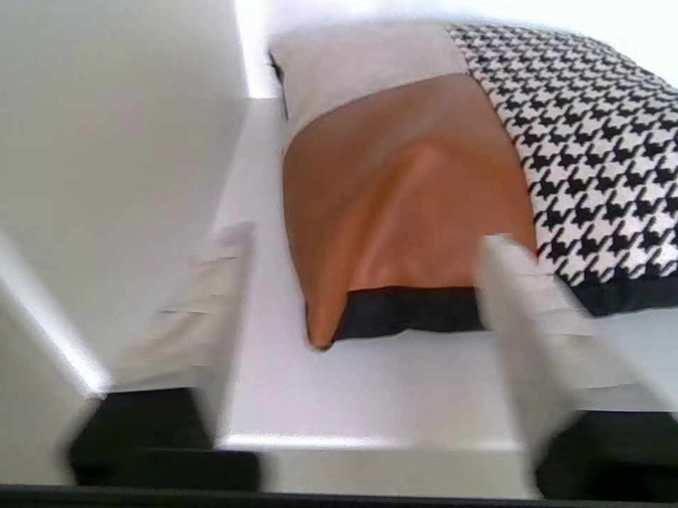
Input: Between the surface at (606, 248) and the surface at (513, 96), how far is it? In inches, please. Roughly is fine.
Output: 6
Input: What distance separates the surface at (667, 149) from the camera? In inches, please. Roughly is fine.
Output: 13
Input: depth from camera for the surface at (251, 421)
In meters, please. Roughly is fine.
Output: 0.34
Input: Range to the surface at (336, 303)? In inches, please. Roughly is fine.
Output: 12
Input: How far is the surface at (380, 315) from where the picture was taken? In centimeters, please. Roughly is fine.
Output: 33
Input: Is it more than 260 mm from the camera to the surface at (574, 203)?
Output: Yep
